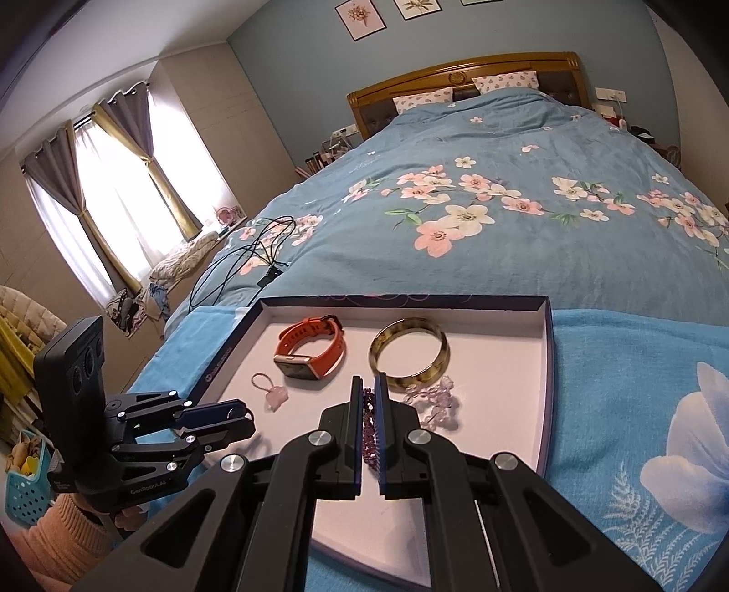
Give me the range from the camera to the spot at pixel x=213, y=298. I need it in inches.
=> The spot at pixel x=213, y=298 sits about 29.3 in away.
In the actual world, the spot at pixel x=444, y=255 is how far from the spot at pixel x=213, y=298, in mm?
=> I'd say 668 mm.
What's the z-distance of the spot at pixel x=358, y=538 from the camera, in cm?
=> It's about 12.7 cm away.
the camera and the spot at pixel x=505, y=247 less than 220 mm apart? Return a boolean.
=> false
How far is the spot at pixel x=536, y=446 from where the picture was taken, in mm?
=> I'd say 125 mm.
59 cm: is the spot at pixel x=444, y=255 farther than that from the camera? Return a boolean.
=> false
